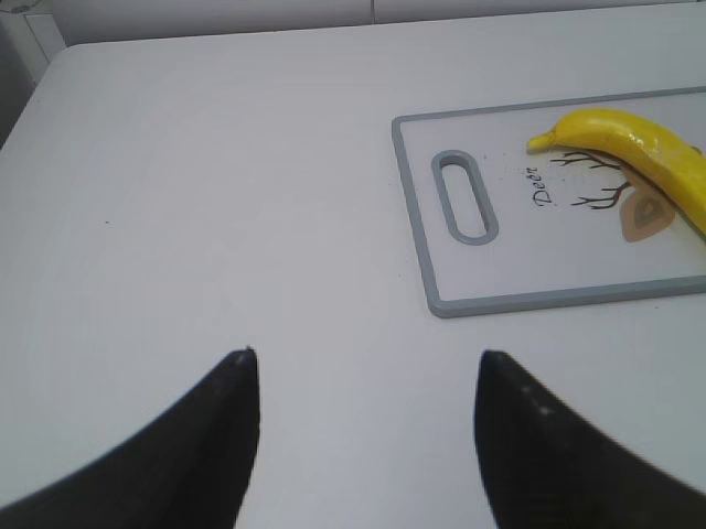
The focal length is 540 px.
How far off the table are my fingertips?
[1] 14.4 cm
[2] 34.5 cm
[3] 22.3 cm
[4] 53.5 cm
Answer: 3
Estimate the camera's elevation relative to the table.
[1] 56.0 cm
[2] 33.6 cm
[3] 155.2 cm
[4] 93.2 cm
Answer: 2
